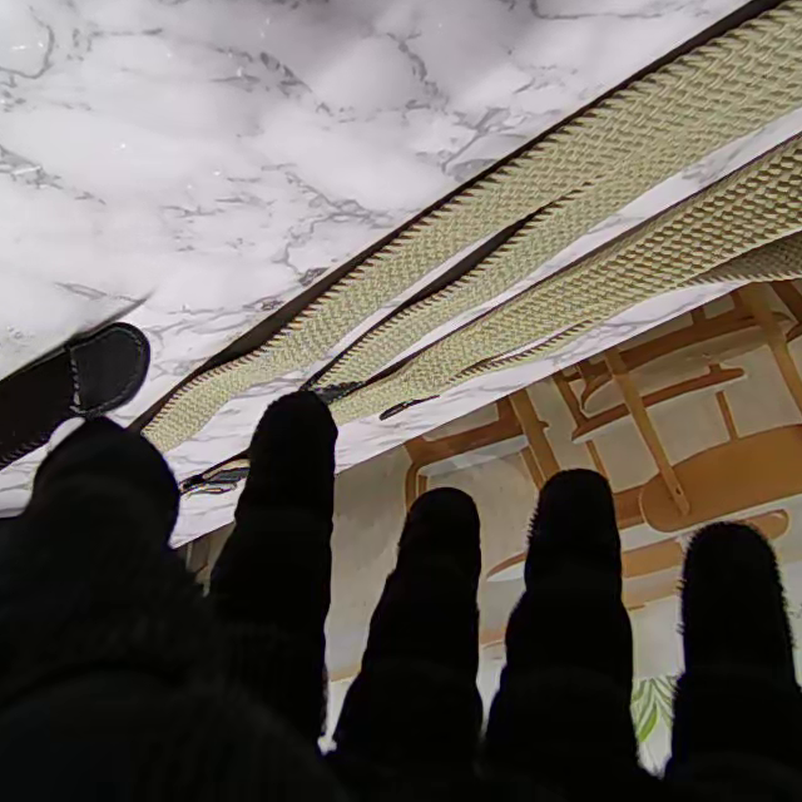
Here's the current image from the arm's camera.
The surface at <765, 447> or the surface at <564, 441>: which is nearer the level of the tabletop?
The surface at <564, 441>
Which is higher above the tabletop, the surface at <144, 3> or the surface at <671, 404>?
The surface at <671, 404>
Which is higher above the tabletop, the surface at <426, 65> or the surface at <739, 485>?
The surface at <739, 485>
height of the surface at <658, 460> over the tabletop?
About 0.068 meters
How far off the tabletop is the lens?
About 0.125 meters
